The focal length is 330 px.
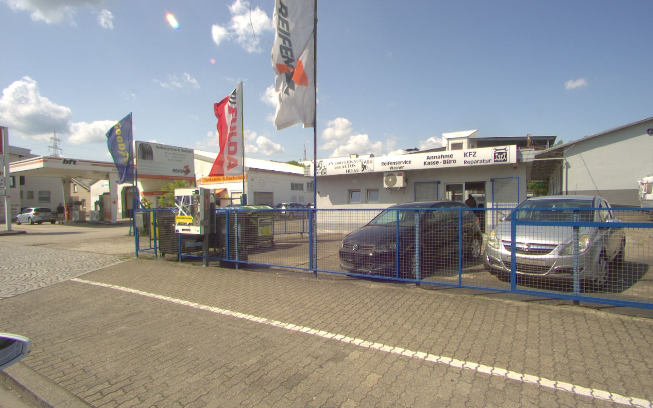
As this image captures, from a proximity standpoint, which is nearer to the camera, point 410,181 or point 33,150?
point 410,181

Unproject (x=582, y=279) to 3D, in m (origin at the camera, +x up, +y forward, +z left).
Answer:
(-0.84, 4.20, -3.22)

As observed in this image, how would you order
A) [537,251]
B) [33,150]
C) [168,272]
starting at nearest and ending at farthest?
[537,251], [168,272], [33,150]

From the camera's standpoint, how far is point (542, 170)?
44.0m

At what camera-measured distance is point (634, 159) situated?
25463 millimetres

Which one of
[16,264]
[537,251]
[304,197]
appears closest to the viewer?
[537,251]

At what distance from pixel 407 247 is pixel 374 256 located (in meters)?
0.76

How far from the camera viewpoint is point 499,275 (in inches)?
249

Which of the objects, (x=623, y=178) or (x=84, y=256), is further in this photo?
(x=623, y=178)

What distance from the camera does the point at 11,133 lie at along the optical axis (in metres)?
20.2

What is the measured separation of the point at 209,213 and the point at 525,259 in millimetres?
6358

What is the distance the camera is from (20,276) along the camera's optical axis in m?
7.15

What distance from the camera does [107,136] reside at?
1667cm

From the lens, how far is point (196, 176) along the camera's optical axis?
11.1 meters

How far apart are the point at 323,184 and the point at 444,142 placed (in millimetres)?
66997

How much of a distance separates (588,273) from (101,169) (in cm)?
3146

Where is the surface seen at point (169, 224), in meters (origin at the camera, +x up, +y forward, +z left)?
(-0.36, 8.73, 4.12)

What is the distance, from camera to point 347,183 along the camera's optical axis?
54.0 feet

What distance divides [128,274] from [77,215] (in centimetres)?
3075

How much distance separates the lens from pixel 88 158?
26.2 m

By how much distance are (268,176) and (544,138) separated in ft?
196

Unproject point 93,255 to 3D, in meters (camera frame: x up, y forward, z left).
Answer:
(-1.28, 9.93, 6.94)

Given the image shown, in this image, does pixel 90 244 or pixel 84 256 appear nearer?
pixel 84 256
